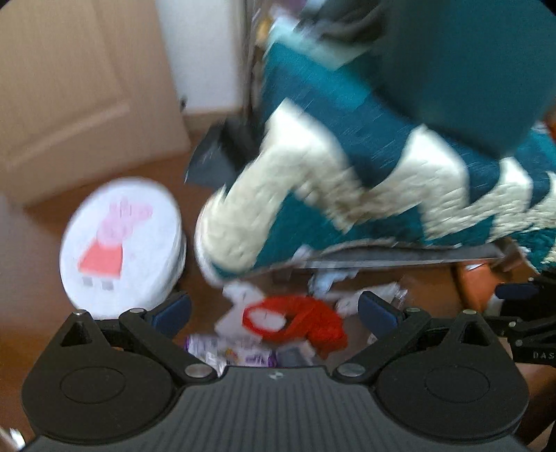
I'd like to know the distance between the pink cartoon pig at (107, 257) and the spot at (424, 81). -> About 53.0 centimetres, straight-line.
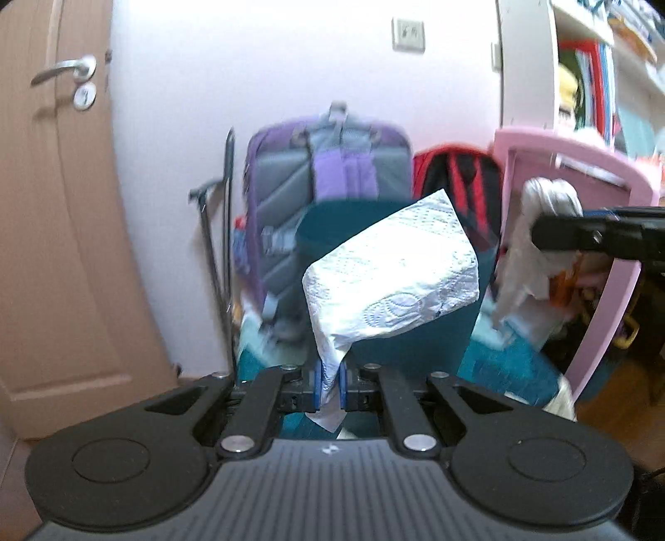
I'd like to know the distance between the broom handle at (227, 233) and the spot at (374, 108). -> About 45.6 centimetres, straight-line.
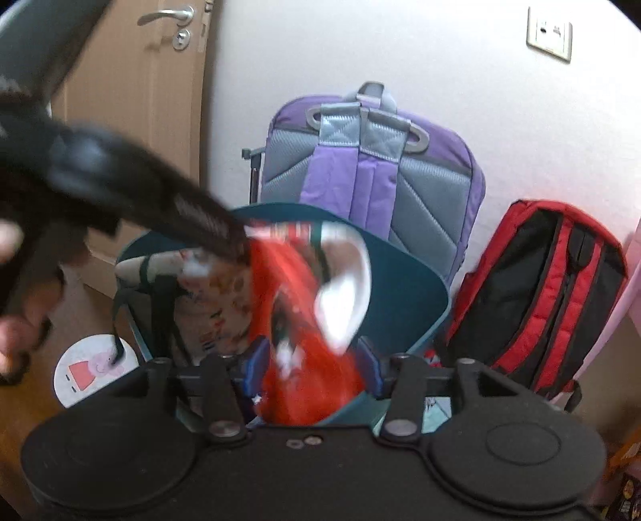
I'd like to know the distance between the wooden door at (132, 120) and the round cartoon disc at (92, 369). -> About 69.1 centimetres, straight-line.
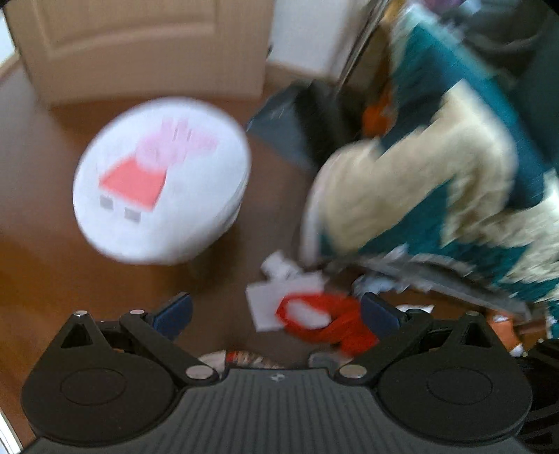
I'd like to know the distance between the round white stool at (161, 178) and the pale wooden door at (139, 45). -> About 45.8 centimetres, straight-line.
